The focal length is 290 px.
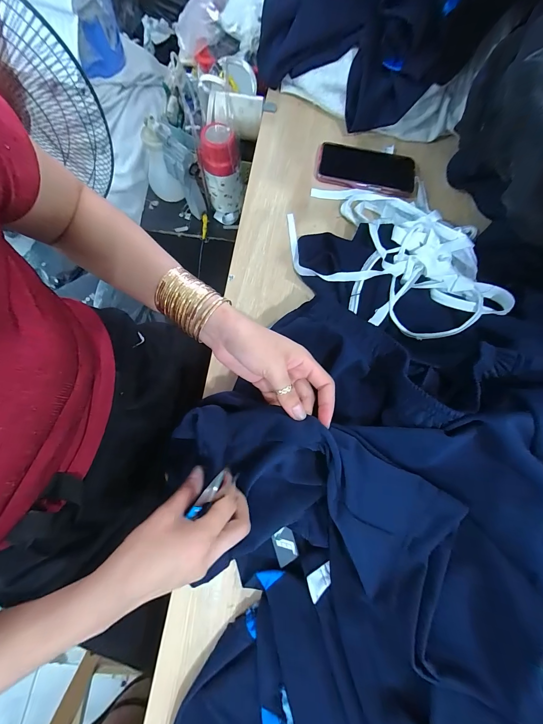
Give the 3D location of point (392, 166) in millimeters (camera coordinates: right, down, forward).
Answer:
(206, -331, 485)

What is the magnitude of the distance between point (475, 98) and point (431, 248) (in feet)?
0.65

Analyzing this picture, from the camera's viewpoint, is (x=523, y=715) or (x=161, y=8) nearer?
(x=523, y=715)

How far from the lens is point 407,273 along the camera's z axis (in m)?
0.40

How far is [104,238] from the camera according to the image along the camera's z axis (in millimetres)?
277

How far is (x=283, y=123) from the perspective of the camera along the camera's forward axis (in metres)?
0.51

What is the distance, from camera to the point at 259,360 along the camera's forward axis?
253mm

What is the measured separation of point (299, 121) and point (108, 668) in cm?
131.8

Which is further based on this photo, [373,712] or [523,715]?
[373,712]

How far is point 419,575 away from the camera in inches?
10.07

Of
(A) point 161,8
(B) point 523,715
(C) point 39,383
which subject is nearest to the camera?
(C) point 39,383

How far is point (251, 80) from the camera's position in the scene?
2.586 ft

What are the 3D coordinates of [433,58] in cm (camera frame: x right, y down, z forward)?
(24.0, -44.8, 42.2)

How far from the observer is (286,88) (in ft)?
1.66

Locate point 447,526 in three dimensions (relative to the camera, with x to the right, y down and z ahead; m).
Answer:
(0.157, 0.147, 0.255)

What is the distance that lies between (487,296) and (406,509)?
1.165 feet

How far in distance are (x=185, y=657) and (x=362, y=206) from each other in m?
0.64

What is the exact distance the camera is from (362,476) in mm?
270

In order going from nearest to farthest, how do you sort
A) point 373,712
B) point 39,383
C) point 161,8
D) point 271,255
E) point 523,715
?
1. point 39,383
2. point 523,715
3. point 373,712
4. point 271,255
5. point 161,8

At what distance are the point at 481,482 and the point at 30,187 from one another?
0.43 metres

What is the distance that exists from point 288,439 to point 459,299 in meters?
0.32

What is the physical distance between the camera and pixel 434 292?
404 millimetres

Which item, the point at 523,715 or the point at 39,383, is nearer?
the point at 39,383
